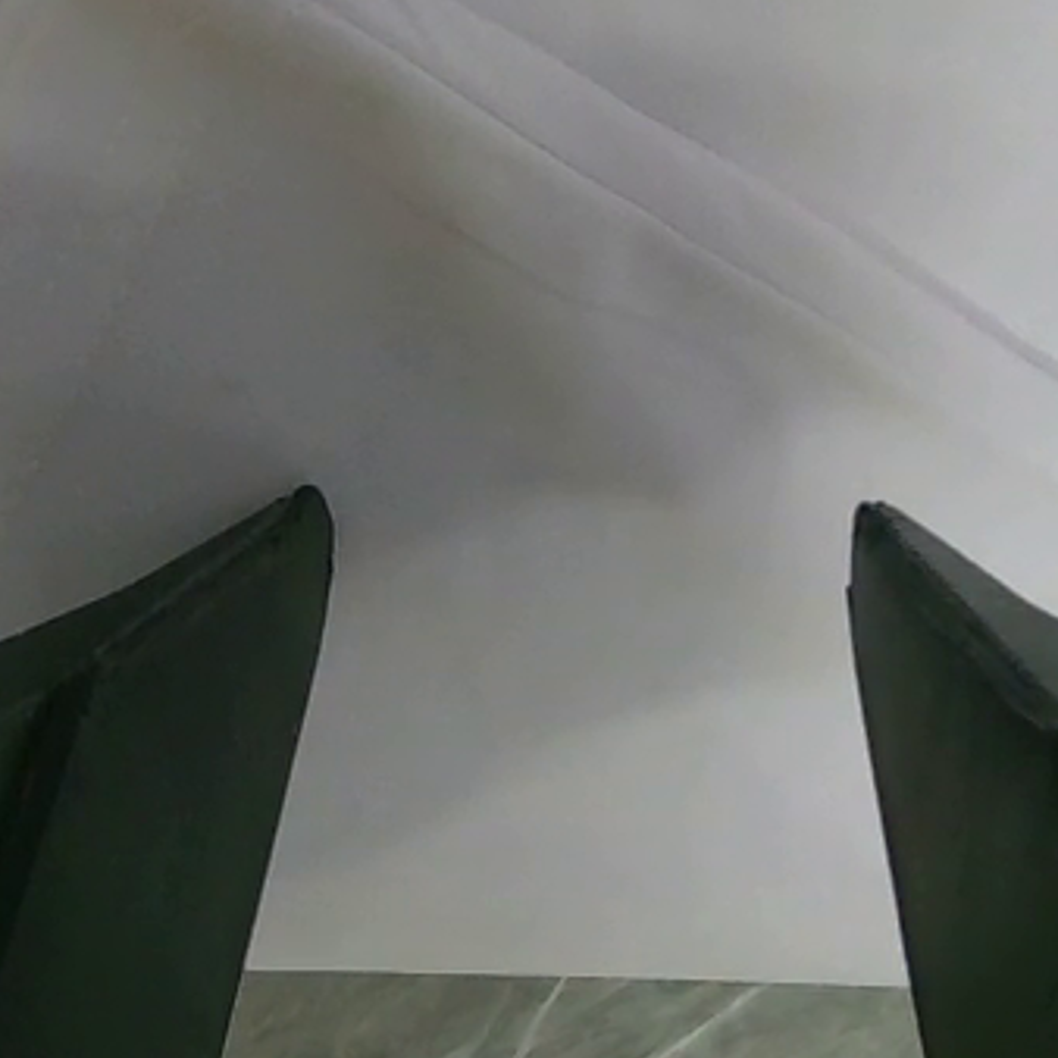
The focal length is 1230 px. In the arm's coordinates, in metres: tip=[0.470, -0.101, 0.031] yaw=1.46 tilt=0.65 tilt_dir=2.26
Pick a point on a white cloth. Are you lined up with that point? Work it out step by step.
White cloth: at (1022, 82)
Where the gripper would land if lowered straight down: (530, 469)
Offset right in the image ≈ 0.078 m
Offset up in the image ≈ 0.045 m
Image right, in the arm's axes = (cos(yaw), sin(yaw)) = (cos(1.46), sin(1.46)) = (0.111, 0.994)
Image up, in the arm's axes = (-sin(yaw), cos(yaw)) = (-0.994, 0.111)
Move = offset right * image right + offset up * image up = 0.078 * (0.111, 0.994) + 0.045 * (-0.994, 0.111) = (-0.036, 0.083) m
Goal = tip + move = (0.470, -0.101) + (-0.036, 0.083) = (0.434, -0.018) m
Length of the move = sqrt((-0.036)^2 + 0.083^2) = 0.090 m
Lined up (within 0.02 m)? 0.090 >= 0.02, so no
